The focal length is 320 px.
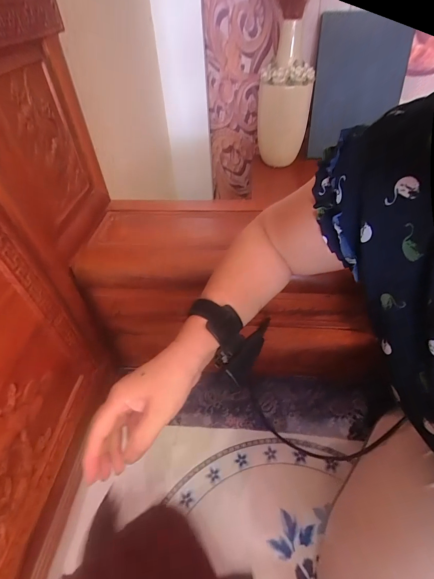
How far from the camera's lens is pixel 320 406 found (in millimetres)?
547

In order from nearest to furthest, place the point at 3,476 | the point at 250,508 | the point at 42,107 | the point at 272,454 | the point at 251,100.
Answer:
the point at 3,476 → the point at 42,107 → the point at 250,508 → the point at 272,454 → the point at 251,100

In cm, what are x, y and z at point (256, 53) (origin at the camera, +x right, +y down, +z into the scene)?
(15.6, -93.7, 127.7)

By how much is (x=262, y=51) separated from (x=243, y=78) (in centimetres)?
11.7

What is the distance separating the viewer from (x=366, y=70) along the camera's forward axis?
1.297m

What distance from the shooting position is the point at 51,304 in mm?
378

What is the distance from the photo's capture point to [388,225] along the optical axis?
9.34 inches

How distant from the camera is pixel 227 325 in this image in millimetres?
329

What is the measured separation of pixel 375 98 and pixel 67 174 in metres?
1.425

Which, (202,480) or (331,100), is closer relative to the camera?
(202,480)

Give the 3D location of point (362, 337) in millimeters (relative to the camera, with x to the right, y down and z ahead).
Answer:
(228, 76, 505)

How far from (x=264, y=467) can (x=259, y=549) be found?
98mm

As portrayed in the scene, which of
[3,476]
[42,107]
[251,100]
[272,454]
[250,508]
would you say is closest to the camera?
[3,476]

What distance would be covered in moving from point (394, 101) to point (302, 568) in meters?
1.728

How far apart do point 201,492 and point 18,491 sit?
23.9 cm

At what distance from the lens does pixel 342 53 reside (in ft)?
3.940

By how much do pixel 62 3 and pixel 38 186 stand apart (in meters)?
0.363

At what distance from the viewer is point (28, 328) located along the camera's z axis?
1.141 ft

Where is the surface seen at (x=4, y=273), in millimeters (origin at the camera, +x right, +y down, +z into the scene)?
(-209, -16, 316)

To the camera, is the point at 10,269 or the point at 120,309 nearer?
the point at 10,269

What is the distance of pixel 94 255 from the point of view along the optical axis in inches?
18.95

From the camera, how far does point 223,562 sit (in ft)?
1.319

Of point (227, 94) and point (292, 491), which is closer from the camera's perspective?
point (292, 491)
